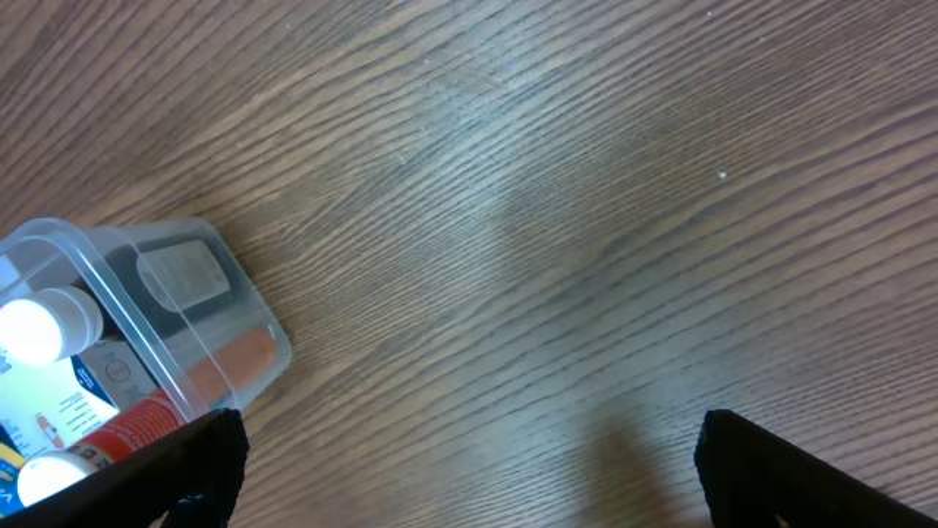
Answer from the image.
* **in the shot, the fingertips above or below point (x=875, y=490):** above
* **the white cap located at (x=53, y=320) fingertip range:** 0.195m
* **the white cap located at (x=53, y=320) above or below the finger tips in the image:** above
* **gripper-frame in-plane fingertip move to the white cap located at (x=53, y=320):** left 0.169m; down 0.031m
